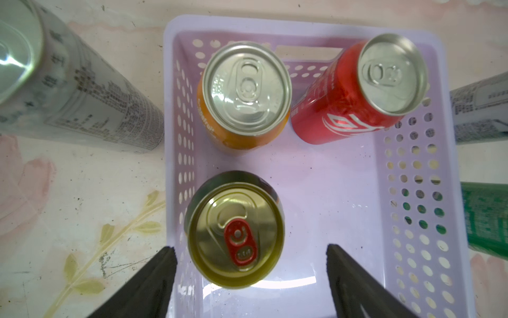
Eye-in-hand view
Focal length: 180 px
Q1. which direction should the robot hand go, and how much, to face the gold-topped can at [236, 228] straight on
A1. 0.3 in left, then 0.3 in up

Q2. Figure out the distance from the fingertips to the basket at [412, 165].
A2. Approximately 8.2 in

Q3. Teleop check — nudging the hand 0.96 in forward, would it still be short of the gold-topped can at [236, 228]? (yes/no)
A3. No

